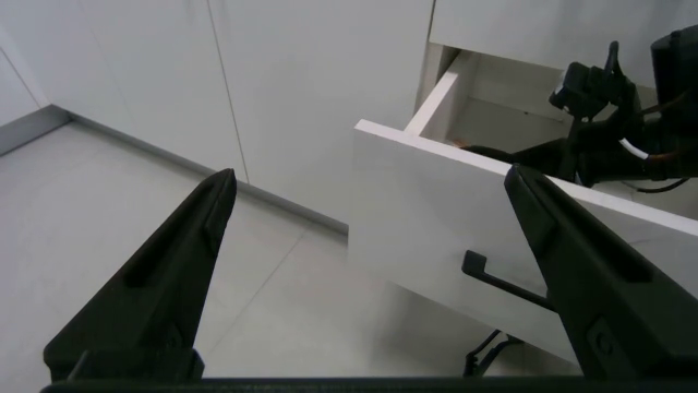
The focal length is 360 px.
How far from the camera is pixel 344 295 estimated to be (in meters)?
0.77

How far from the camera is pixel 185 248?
0.09m

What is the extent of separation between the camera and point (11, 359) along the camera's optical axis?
26.20 inches

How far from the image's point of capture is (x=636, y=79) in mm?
401

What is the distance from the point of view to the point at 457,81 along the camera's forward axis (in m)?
0.49

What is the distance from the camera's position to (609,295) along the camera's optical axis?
0.263 feet

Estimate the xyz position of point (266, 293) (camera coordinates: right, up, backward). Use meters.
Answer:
(-0.184, -0.195, -0.769)

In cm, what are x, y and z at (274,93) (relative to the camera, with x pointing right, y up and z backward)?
(-14.2, 20.5, -64.9)

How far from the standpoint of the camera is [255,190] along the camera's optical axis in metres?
0.93

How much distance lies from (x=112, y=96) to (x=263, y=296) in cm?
65.3

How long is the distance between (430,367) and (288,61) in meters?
0.61

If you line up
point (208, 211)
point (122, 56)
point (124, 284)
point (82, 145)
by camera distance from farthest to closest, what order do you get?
point (82, 145)
point (122, 56)
point (208, 211)
point (124, 284)

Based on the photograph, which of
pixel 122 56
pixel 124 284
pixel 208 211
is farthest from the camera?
pixel 122 56

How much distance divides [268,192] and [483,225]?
678 millimetres

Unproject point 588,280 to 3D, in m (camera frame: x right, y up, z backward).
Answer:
(0.059, -0.019, -0.088)

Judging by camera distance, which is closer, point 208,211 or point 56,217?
point 208,211

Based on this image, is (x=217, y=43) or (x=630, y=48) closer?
(x=630, y=48)

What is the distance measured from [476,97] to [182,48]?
23.06 inches

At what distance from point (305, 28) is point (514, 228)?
43.3 cm

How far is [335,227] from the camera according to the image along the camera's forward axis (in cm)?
87.4

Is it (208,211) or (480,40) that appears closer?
(208,211)

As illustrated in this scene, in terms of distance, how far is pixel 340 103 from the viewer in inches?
23.53

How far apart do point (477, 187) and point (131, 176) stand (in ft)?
3.26
